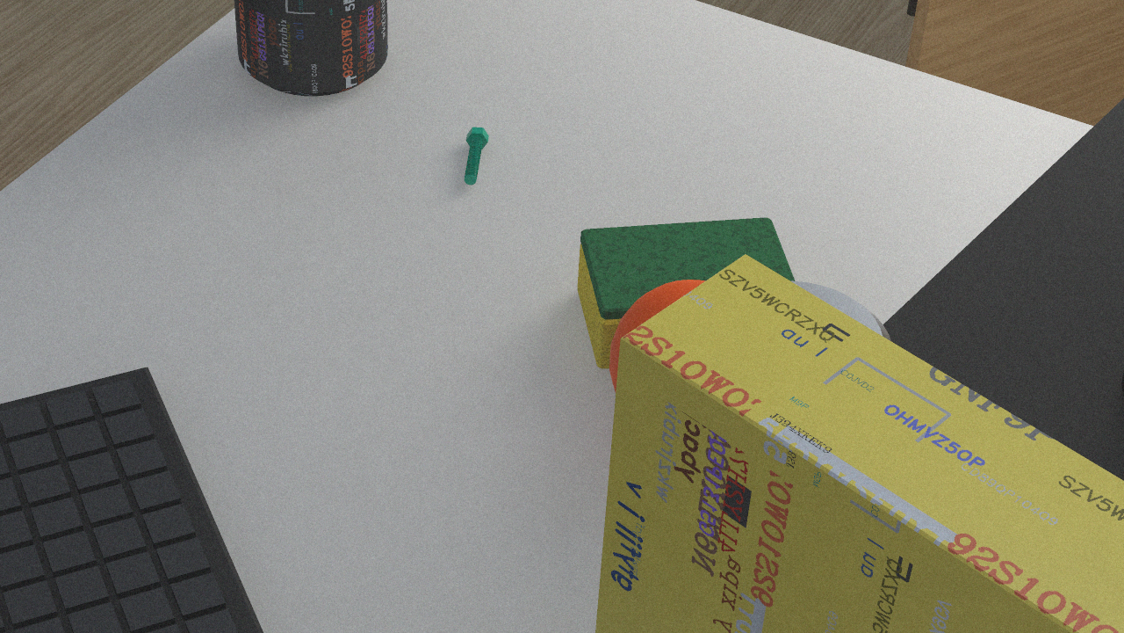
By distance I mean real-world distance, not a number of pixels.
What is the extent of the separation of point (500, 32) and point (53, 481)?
1.287 feet

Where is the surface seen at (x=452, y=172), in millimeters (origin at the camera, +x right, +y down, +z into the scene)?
(-53, -69, 961)

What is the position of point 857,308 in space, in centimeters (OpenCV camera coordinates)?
(10.4, -0.3, 70.7)

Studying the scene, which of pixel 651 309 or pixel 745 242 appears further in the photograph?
pixel 745 242

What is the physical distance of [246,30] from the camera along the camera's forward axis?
0.99 metres

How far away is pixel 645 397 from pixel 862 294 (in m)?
0.36

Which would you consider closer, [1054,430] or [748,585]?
[748,585]

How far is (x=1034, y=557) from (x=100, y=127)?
0.60 m

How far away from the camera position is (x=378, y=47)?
3.296 ft

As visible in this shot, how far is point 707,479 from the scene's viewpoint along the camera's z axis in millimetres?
563

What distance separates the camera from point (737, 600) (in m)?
0.58

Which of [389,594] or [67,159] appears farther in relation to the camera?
[67,159]

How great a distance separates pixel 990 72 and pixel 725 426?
1305 millimetres

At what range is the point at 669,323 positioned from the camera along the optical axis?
56.6cm

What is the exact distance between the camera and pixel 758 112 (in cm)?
101.0

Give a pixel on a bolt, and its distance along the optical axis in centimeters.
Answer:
(476,145), 96.6 centimeters

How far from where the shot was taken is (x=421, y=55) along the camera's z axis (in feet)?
3.40

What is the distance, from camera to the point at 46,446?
0.79m
